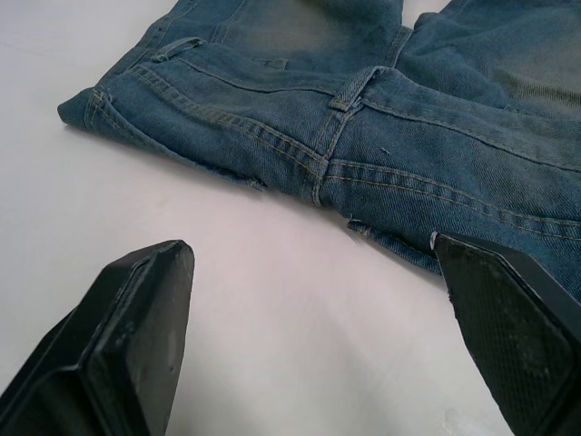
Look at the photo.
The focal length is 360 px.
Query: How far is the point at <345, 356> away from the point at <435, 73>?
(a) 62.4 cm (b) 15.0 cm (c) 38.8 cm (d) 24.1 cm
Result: d
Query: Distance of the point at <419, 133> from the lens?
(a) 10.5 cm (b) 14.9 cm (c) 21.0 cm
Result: c
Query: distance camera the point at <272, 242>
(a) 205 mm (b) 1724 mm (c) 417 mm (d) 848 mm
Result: a
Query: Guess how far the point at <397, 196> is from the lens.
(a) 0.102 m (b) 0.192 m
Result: b
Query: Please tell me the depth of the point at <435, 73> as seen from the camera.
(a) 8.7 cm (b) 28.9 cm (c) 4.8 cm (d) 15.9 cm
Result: b
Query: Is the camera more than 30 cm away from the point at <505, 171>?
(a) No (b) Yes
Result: a
